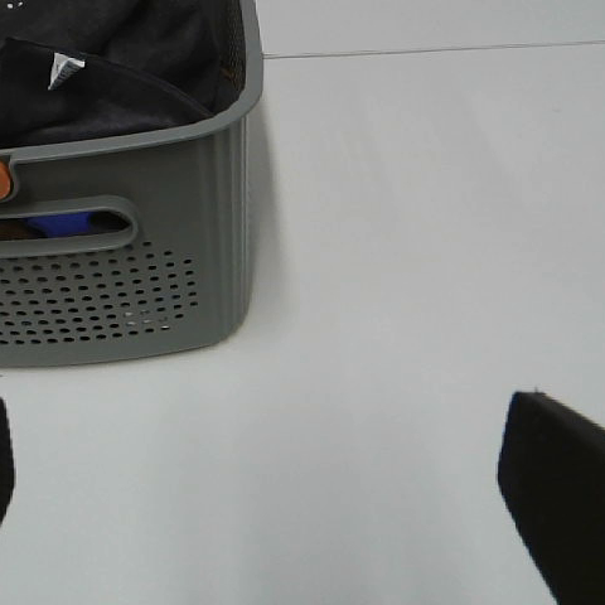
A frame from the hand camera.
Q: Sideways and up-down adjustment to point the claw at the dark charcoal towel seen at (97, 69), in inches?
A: 4.5 in left / 2.0 in up
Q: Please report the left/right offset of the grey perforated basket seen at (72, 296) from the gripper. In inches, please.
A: 4.1 in left
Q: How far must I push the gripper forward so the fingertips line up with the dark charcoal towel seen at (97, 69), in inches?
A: 15.4 in
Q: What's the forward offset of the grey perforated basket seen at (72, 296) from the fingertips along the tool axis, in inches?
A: 9.2 in
